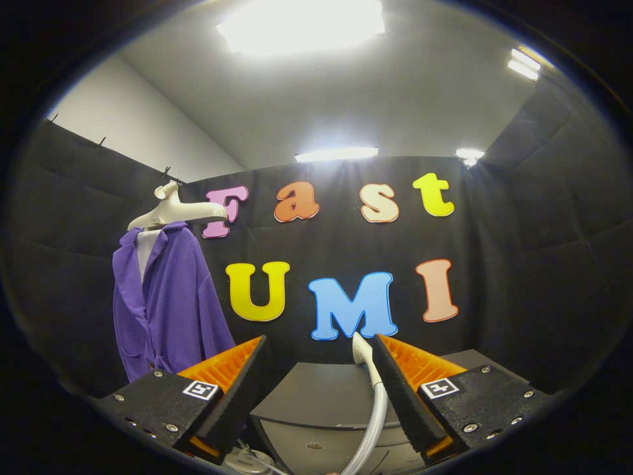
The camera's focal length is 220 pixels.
From where the picture was taken, the counter at (321, 389) is about 37.4 centimeters away.
From where the picture was taken, the purple garment at (170, 304) is about 35.1 centimeters away.
From where the picture was taken, the spot at pixel (337, 116) is about 219.9 centimeters away.
From where the picture was taken, the spot at pixel (407, 233) is about 90.4 centimeters away.
From where the picture was taken, the spot at pixel (162, 252) is about 38.5 centimeters away.
From where the picture was taken, the spot at pixel (377, 134) is about 248.0 centimeters away.
Comparing the spot at pixel (171, 231) and the spot at pixel (315, 110), the smaller distance from the camera belongs to the spot at pixel (171, 231).
The counter at (321, 389) and the purple garment at (170, 304) sit about 39.4 centimeters from each other.
